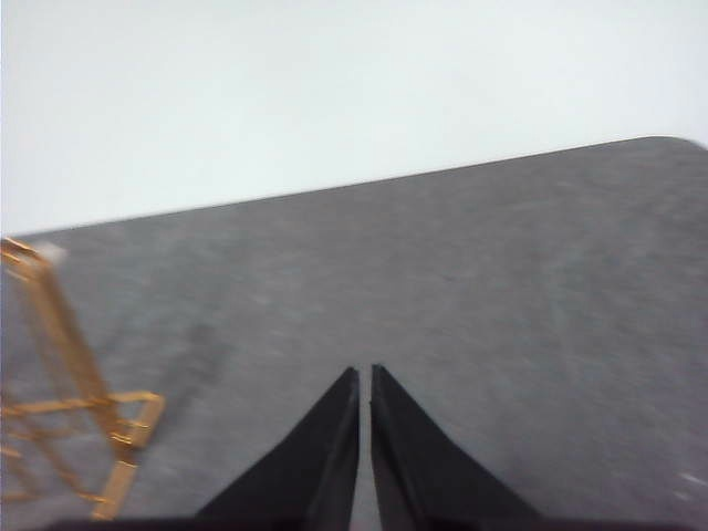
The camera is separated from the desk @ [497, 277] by 47.6 cm.
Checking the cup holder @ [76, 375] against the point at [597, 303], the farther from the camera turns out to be the point at [597, 303].
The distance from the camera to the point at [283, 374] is 40.2 cm.
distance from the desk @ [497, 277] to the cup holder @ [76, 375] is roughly 35.2 cm
